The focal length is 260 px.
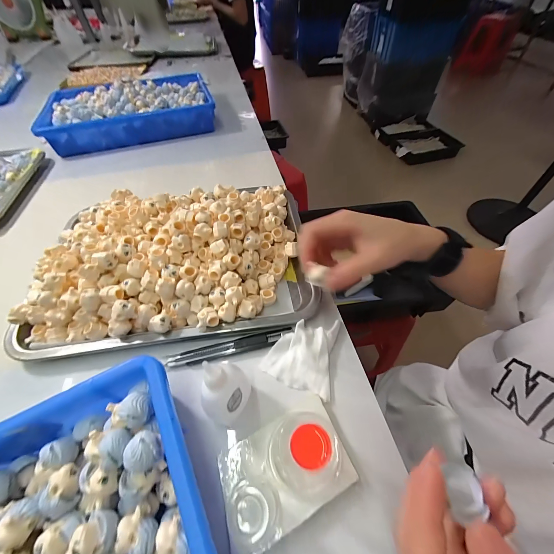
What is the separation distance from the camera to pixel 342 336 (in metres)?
0.287

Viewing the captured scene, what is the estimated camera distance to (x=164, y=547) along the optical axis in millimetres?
157

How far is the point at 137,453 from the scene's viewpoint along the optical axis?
170mm

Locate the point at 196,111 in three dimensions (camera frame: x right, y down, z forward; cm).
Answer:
(-17.5, -36.0, 55.8)

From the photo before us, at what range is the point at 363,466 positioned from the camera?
8.28 inches

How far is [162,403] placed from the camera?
194 millimetres

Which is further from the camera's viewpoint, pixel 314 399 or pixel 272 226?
pixel 272 226

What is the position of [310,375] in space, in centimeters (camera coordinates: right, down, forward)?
(3.3, 9.8, 25.5)

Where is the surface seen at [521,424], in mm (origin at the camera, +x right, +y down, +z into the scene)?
(206, 124, 216)

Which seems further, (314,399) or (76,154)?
(76,154)

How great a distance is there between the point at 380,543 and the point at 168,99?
0.784 meters

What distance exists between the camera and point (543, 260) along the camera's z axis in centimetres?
24.8

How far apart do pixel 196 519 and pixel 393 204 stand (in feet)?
2.386

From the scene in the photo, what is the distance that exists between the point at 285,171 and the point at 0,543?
97.8cm

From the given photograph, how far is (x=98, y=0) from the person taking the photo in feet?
3.818

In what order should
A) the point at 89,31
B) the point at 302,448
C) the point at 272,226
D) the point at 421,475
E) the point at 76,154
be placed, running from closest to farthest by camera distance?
the point at 421,475 → the point at 302,448 → the point at 272,226 → the point at 76,154 → the point at 89,31

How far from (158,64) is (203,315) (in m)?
1.123

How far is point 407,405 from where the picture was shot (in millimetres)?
352

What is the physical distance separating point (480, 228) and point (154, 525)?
5.927ft

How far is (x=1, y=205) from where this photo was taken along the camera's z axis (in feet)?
1.422

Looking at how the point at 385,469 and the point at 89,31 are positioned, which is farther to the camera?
the point at 89,31

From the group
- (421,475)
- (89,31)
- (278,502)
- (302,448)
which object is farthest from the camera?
(89,31)

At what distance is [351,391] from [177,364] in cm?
17.9
